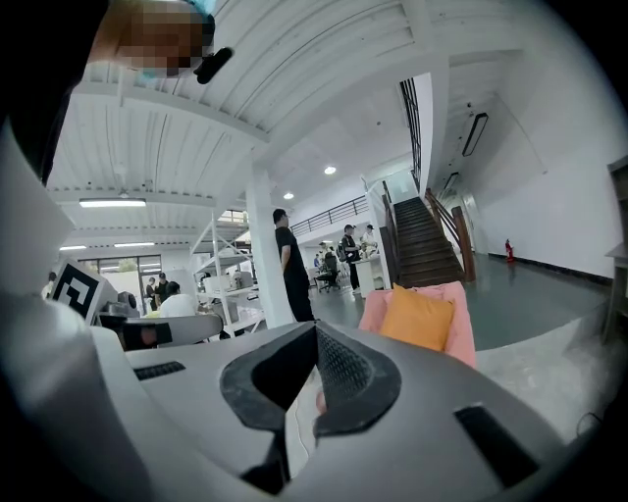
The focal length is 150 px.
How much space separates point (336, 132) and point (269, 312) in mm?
5399

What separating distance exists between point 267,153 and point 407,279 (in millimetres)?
3204

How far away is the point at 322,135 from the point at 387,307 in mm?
5289

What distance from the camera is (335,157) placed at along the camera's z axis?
535.8 centimetres

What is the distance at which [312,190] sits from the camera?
739.3 centimetres

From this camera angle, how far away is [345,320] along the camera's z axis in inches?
87.17

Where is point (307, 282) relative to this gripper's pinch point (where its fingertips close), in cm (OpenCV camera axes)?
(-8.6, 37.1, 180.6)

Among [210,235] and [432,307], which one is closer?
[432,307]

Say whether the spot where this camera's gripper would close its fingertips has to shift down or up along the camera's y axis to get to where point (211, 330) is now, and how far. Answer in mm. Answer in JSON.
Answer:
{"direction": "down", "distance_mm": 32}

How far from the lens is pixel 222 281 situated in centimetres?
146.5

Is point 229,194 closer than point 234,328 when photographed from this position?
No

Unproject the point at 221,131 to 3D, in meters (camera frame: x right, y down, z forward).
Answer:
(-1.158, -1.474, 1.368)

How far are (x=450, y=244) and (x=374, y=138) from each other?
4551mm

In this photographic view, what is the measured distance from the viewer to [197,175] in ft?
6.380

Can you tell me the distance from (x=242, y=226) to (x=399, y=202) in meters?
6.085

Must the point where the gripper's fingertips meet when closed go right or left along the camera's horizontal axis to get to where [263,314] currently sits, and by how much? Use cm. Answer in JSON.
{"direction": "left", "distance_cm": 65.5}

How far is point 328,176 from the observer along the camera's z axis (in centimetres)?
653.0

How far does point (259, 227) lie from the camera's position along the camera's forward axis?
1.701 meters

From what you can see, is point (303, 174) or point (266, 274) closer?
point (266, 274)

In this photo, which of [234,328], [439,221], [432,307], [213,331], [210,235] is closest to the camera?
[213,331]

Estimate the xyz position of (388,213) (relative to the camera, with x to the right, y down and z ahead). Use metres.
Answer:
(2.056, -1.046, 3.856)

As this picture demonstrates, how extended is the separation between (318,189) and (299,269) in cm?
647.5

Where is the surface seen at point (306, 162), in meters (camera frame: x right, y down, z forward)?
(-0.318, -3.482, 5.348)

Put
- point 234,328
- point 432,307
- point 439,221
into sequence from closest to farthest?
point 432,307, point 234,328, point 439,221

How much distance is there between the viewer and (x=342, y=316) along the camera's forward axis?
93.46 inches

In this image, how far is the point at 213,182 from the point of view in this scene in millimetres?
2252

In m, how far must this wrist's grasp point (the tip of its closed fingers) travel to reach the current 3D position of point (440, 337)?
0.876
